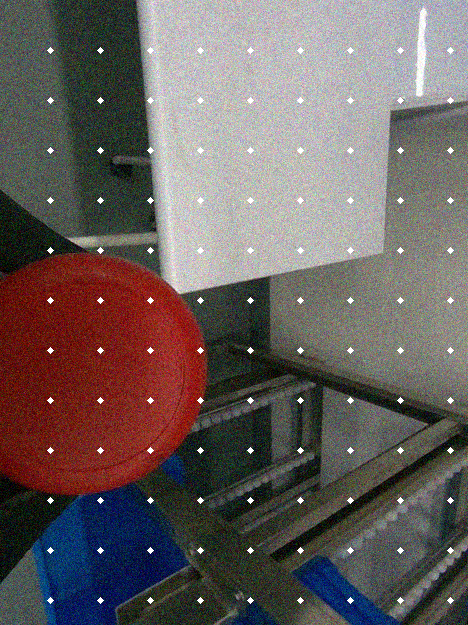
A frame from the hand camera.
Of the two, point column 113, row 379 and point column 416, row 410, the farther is point column 416, row 410.
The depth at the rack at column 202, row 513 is 63.5 centimetres.
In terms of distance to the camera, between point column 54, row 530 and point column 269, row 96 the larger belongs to point column 54, row 530.
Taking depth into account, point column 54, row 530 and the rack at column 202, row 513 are 51.7 centimetres apart.
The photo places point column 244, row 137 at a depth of 47.8 centimetres.
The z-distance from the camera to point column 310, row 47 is 52.8 centimetres.
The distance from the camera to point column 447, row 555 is 100.9 centimetres.
